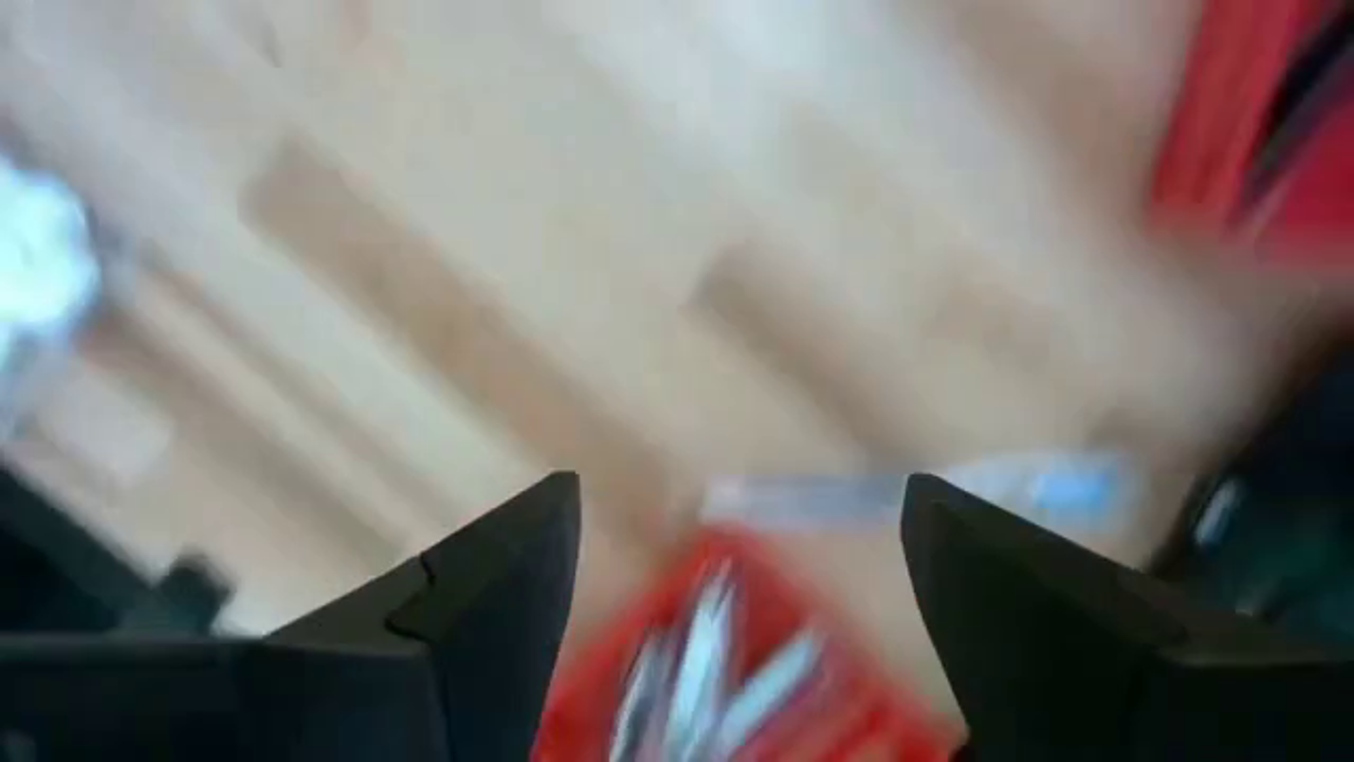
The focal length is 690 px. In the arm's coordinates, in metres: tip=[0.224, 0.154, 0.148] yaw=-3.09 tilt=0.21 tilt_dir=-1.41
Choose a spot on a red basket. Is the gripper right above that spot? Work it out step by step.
Red basket: at (849, 720)
Spot straight below the gripper: (713, 370)
Error right in the image ≈ 0.059 m
Error up in the image ≈ -0.146 m
Image right, in the arm's axes = (cos(yaw), sin(yaw)) = (cos(-3.09), sin(-3.09)) = (-0.999, -0.052)
Image up, in the arm's axes = (-sin(yaw), cos(yaw)) = (0.052, -0.999)
Move = error right × image right + error up × image up = 0.059 × (-0.999, -0.052) + (-0.146) × (0.052, -0.999) = (-0.067, 0.143) m
Target = tip + move = (0.224, 0.154) + (-0.067, 0.143) = (0.157, 0.297) m
Distance to move = √((-0.067)² + 0.143²) = 0.158 m
Lined up (within 0.02 m)? 0.158 ≥ 0.02, so no
